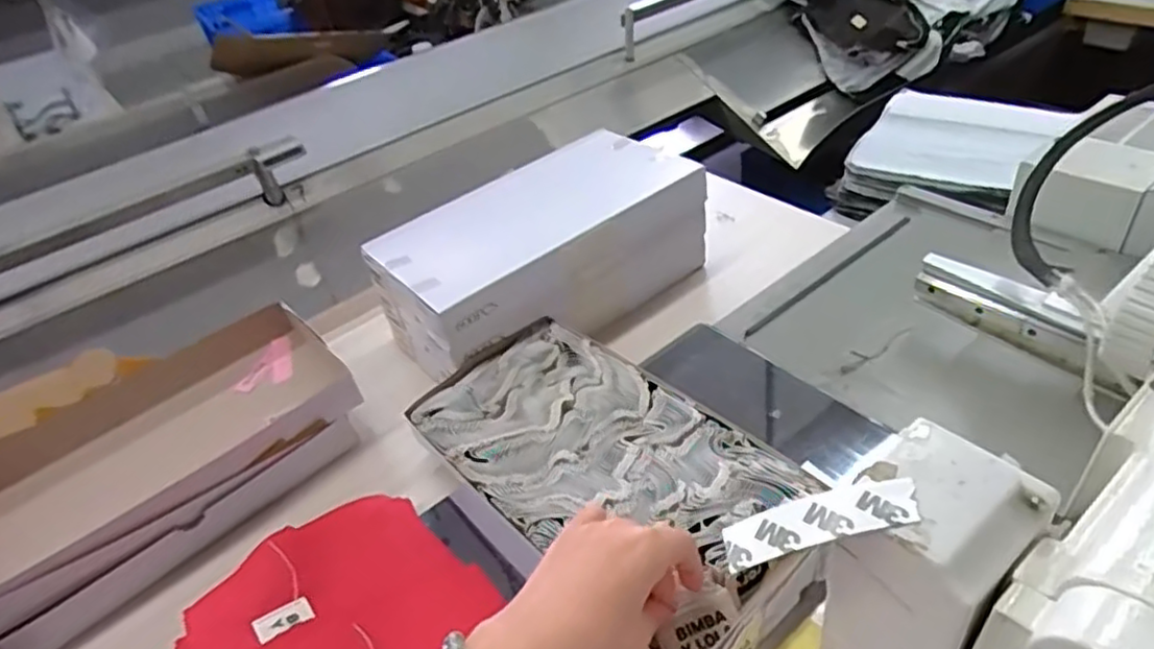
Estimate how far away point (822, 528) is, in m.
0.207
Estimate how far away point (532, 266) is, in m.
0.646
